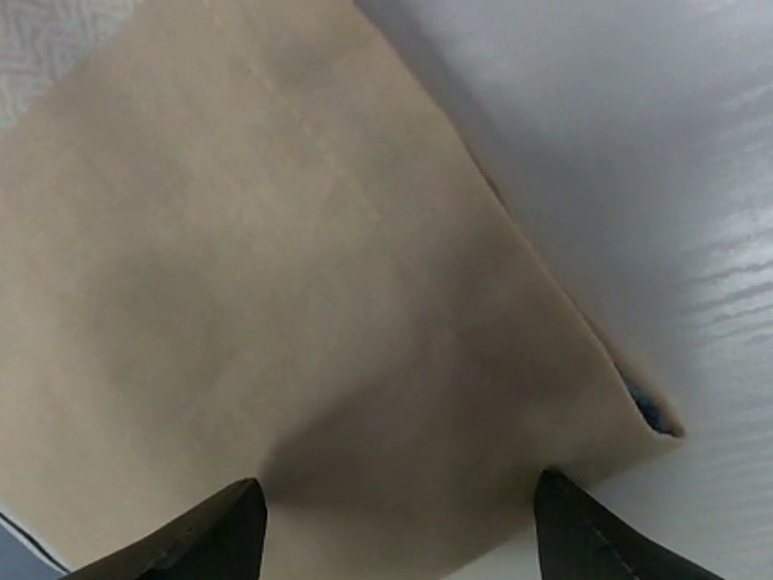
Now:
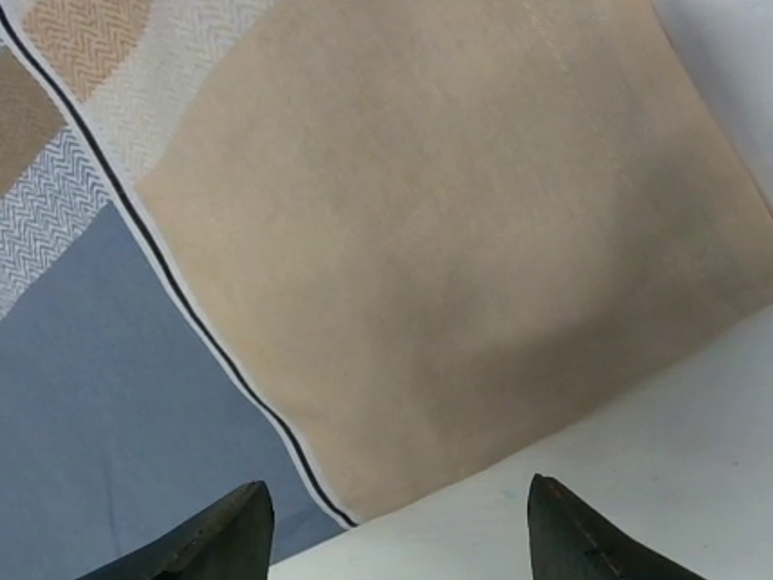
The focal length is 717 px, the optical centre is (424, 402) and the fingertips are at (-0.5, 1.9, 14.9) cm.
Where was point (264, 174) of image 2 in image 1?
[20, 344]
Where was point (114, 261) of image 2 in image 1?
out of view
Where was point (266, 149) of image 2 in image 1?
[16, 315]
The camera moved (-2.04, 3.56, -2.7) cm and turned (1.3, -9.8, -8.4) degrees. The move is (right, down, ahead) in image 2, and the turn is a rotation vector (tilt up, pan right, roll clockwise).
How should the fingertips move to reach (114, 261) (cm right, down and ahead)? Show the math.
Match in image 1: out of view, so can't triangulate
Depth ≈ 22.1 cm
Right of the camera = (x - centre x) * depth / focal length = (114 - 424) * 22.1 / 717 = -9.6 cm
Down from the camera = (y - centre y) * depth / focal length = (261 - 402) * 22.1 / 717 = -4.3 cm
From the fingertips = (right, down, depth) - fingertips = (-9.6, -4.3, 22.1) - (-0.5, 1.9, 14.9) = (-9.1, -6.2, 7.2) cm
Between the fingers? no
